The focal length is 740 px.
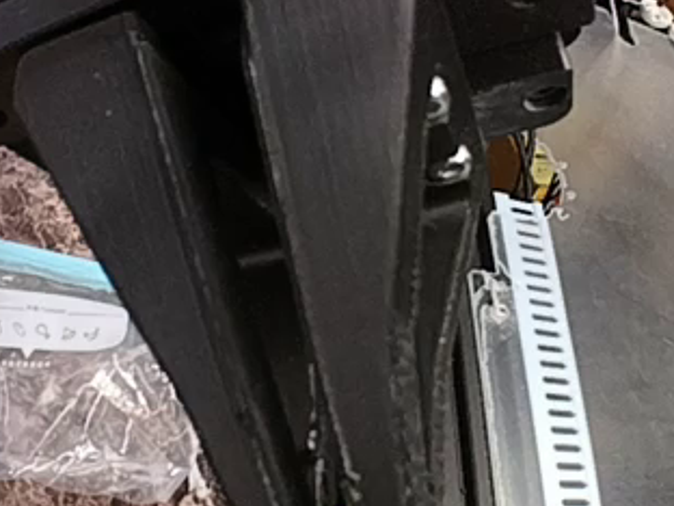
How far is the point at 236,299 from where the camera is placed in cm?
8.6

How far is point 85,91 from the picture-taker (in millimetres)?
82

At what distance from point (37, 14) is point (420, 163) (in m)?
0.052

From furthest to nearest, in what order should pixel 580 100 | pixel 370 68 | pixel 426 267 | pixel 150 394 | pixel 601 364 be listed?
pixel 580 100 → pixel 601 364 → pixel 150 394 → pixel 426 267 → pixel 370 68

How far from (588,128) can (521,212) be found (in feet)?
0.468

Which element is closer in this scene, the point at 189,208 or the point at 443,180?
the point at 189,208

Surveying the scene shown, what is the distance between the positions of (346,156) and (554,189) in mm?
477

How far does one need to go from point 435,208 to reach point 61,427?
0.854ft

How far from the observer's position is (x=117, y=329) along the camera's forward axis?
1.039 ft

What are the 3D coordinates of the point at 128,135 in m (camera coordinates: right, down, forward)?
(-0.024, -0.013, 0.081)

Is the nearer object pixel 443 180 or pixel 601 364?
pixel 443 180

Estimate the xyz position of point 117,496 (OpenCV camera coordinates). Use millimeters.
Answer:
(-98, 108, 309)

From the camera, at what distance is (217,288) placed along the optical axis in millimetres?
82

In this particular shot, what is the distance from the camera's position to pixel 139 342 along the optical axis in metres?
0.358

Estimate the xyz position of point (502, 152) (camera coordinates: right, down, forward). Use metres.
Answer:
(0.121, -0.074, 0.534)

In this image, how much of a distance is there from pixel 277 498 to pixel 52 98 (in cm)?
5.4

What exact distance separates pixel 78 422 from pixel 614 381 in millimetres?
313

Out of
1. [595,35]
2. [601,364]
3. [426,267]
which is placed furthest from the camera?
[595,35]

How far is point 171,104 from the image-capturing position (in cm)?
8.4

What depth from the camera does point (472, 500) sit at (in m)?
0.364

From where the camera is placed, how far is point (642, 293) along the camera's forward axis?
1.617 feet

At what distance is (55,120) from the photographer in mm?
83

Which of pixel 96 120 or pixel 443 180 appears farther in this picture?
pixel 443 180
